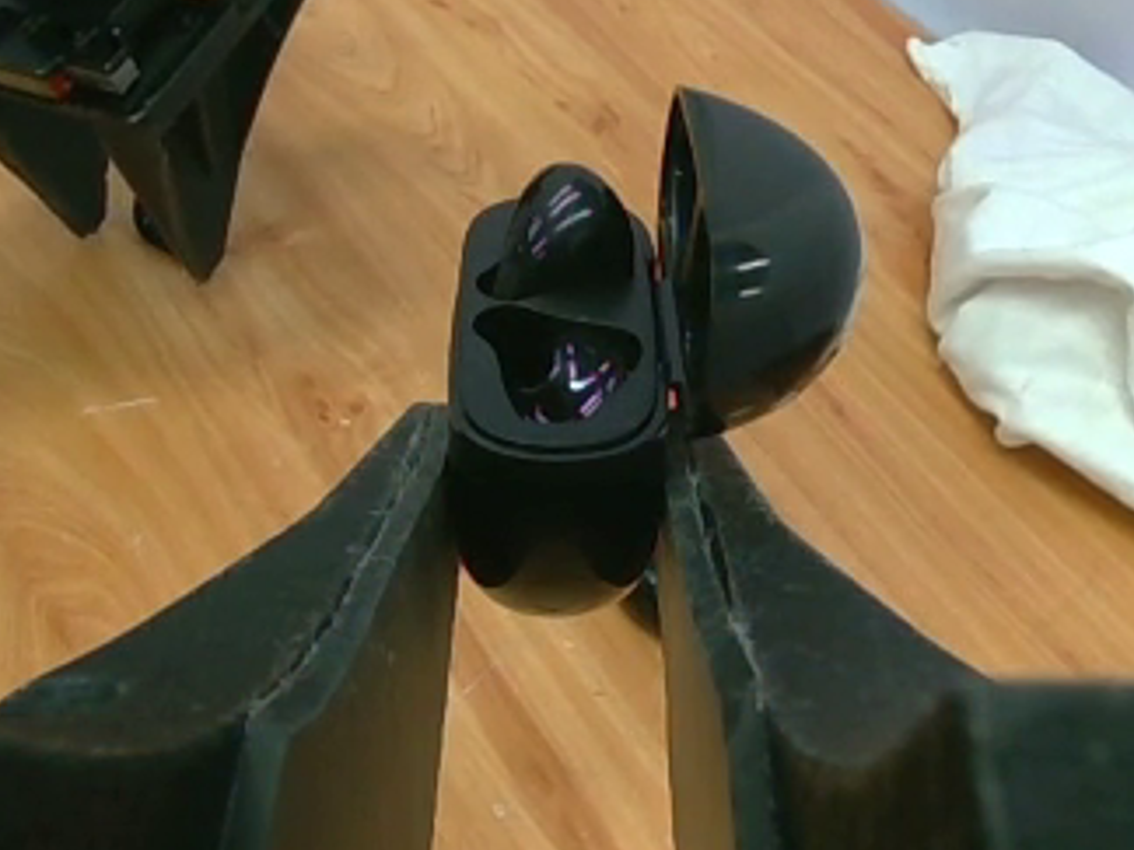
the lid at (757,218) broader than 0.03 meters No.
How far back from the lens is the lid at (757,218)? Round it. ~0.13 meters.
